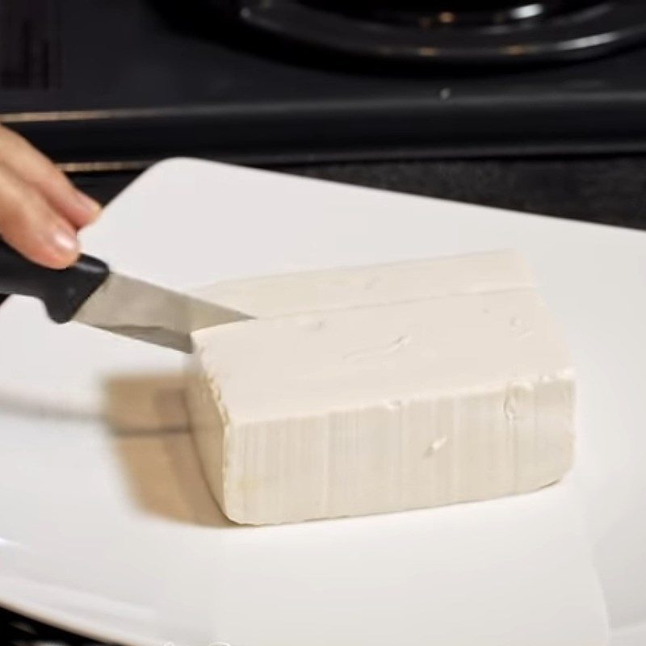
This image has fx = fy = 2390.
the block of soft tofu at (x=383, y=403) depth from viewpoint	713 mm.
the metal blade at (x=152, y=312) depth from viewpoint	743 mm.
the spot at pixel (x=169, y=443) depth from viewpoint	747 mm.
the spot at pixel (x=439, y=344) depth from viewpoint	735 mm.
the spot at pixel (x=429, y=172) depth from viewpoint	948 mm.
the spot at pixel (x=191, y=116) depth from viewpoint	951 mm.
